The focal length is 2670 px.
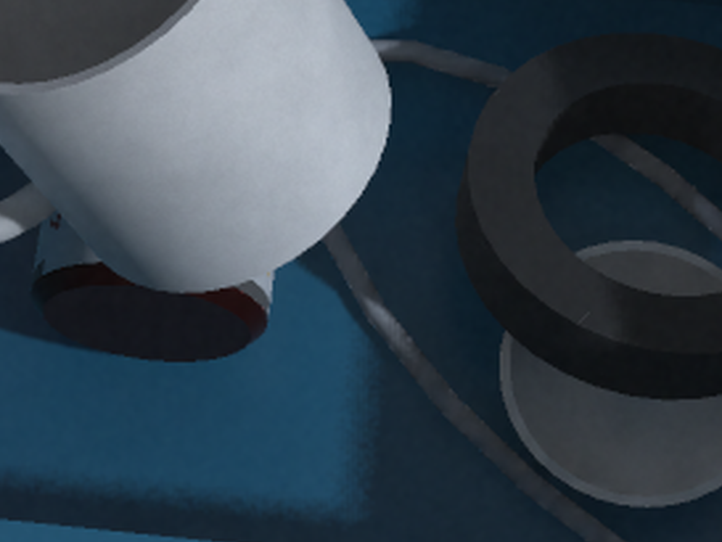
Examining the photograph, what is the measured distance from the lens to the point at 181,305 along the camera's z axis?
726 millimetres

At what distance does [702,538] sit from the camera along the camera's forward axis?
30.08 inches

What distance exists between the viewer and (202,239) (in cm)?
66.4

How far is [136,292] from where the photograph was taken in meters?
0.720

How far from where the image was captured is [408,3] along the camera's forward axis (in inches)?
32.46

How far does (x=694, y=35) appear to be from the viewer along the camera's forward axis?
0.825m

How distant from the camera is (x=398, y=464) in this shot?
0.769m

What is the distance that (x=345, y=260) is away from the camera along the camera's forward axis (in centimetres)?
78.5
